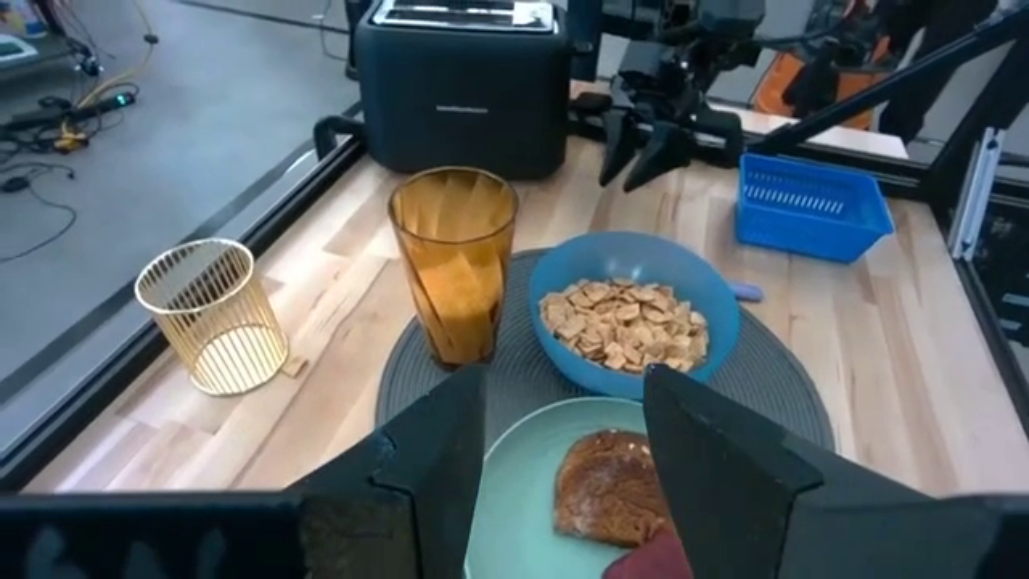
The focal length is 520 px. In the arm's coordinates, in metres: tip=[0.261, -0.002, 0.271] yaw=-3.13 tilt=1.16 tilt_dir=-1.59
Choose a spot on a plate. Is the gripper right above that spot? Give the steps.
Plate: pixel (516, 546)
Spot straight below the gripper: below the picture
Gap right in the picture ≈ 0.006 m
Gap up in the picture ≈ 0.068 m
Picture right, in the arm's axes = (cos(yaw), sin(yaw)) = (cos(-3.13), sin(-3.13)) = (-1.000, -0.012)
Picture up, in the arm's axes = (-sin(yaw), cos(yaw)) = (0.012, -1.000)
Move = gap right * picture right + gap up * picture up = 0.006 * (-1.000, -0.012) + 0.068 * (0.012, -1.000) = (-0.005, -0.068) m
New position = tip + move = (0.261, -0.002) + (-0.005, -0.068) = (0.256, -0.070) m
Distance to move = sqrt((-0.005)^2 + (-0.068)^2) = 0.068 m
Lined up (within 0.02 m)? 0.068 >= 0.02, so no
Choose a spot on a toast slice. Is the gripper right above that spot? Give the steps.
Toast slice: pixel (608, 499)
Spot straight below the gripper: below the picture
Gap right in the picture ≈ 0.068 m
Gap up in the picture ≈ 0.094 m
Picture right, in the arm's axes = (cos(yaw), sin(yaw)) = (cos(-3.13), sin(-3.13)) = (-1.000, -0.012)
Picture up, in the arm's axes = (-sin(yaw), cos(yaw)) = (0.012, -1.000)
Move = gap right * picture right + gap up * picture up = 0.068 * (-1.000, -0.012) + 0.094 * (0.012, -1.000) = (-0.067, -0.095) m
New position = tip + move = (0.261, -0.002) + (-0.067, -0.095) = (0.194, -0.097) m
Distance to move = sqrt((-0.067)^2 + (-0.095)^2) = 0.116 m
Lined up (within 0.02 m)? 0.116 >= 0.02, so no
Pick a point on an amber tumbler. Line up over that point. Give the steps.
Amber tumbler: pixel (455, 201)
Spot straight below the gripper: below the picture
Gap right in the picture ≈ -0.049 m
Gap up in the picture ≈ 0.273 m
Picture right, in the arm's axes = (cos(yaw), sin(yaw)) = (cos(-3.13), sin(-3.13)) = (-1.000, -0.012)
Picture up, in the arm's axes = (-sin(yaw), cos(yaw)) = (0.012, -1.000)
Move = gap right * picture right + gap up * picture up = -0.049 * (-1.000, -0.012) + 0.273 * (0.012, -1.000) = (0.052, -0.272) m
New position = tip + move = (0.261, -0.002) + (0.052, -0.272) = (0.313, -0.274) m
Distance to move = sqrt(0.052^2 + (-0.272)^2) = 0.277 m
Already lined up (within 0.02 m)? 0.277 >= 0.02, so no
